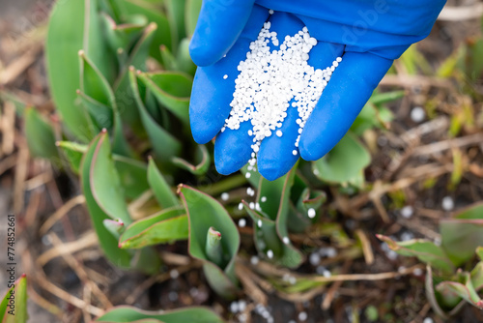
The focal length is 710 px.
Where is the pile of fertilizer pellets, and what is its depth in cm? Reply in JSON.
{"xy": [275, 86], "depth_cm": 42.6}
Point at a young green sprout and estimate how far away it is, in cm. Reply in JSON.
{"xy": [214, 247], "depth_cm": 42.7}
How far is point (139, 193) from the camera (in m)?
0.515
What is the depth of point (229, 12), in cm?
39.3
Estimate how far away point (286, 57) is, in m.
0.429
